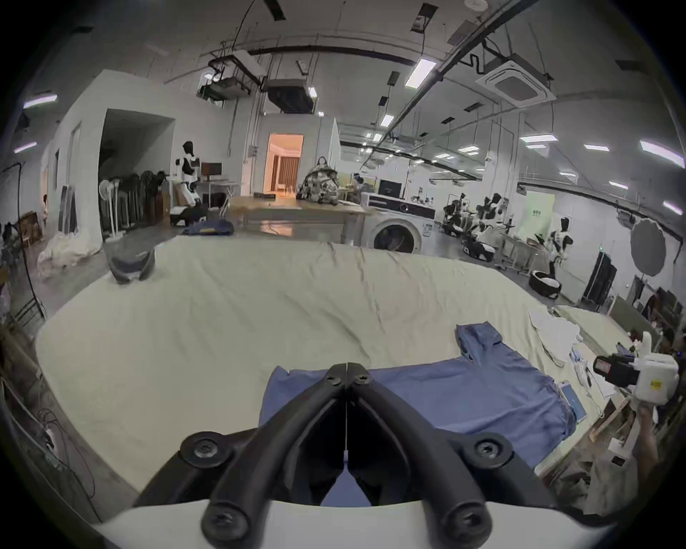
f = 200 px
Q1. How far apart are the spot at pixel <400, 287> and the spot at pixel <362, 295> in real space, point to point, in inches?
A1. Around 6.9 inches, point to point.

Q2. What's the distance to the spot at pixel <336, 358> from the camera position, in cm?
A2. It's 38.0 centimeters away.

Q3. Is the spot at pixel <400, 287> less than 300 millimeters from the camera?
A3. No

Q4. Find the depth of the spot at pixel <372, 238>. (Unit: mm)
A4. I'd say 1646 millimeters.

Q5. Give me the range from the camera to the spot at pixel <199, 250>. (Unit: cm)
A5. 68.8 centimeters from the camera.

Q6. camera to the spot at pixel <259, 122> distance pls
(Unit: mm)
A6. I'd say 4819 millimeters.

